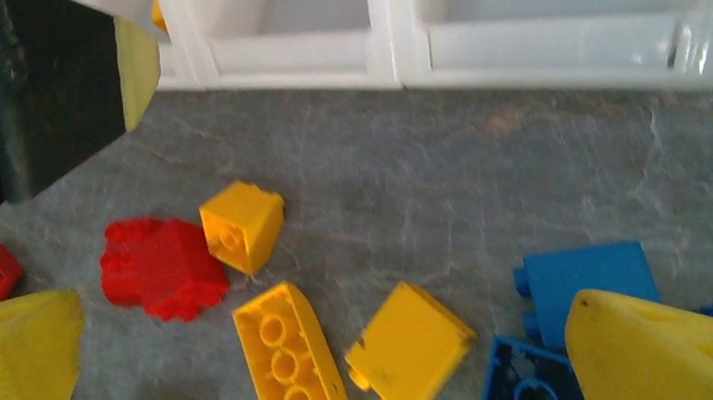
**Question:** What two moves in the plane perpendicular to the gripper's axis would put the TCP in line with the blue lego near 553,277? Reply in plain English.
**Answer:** To center the blue lego near 553,277 on the tool axis, the gripper moves 8.1 centimeters right and 4.8 centimeters down.

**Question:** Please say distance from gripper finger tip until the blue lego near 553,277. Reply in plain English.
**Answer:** The blue lego near 553,277 lies roughly 11.2 centimeters from the fingertips.

